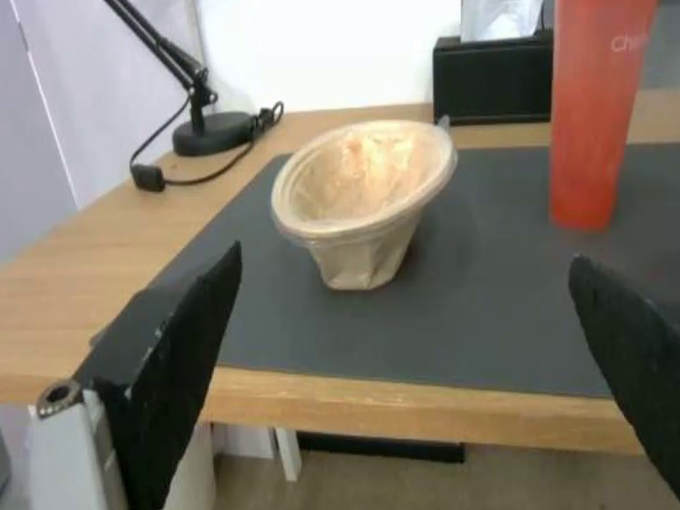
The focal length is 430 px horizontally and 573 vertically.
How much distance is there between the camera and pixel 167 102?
95.1 cm

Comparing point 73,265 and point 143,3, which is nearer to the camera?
point 73,265

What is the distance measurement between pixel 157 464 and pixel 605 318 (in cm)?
10.7

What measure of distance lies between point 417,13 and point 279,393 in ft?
2.23

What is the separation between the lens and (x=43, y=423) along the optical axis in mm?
73

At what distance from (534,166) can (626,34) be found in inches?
8.24

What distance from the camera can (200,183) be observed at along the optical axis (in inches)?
24.78

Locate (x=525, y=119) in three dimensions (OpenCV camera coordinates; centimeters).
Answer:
(29.4, -16.1, 65.9)

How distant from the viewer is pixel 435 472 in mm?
1144

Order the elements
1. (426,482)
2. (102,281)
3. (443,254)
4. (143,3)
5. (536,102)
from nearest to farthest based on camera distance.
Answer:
(443,254) < (102,281) < (536,102) < (143,3) < (426,482)

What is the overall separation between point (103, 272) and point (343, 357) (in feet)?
0.98

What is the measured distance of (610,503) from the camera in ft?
3.27

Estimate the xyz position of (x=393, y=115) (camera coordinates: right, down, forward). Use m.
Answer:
(0.101, -0.197, 0.801)

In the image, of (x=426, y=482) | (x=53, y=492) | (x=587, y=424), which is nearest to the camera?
(x=53, y=492)

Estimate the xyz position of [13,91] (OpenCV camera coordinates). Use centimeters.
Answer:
(-68.4, -25.7, 94.7)

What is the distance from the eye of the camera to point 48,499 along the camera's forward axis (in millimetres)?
63

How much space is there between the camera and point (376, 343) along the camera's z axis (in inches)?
12.27

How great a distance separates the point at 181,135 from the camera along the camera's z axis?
2.482 ft

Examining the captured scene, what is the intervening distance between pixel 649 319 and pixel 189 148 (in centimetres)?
74.1

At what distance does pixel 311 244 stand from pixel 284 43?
66.1cm

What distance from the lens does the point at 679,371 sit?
80mm

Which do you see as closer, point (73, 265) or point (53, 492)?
point (53, 492)
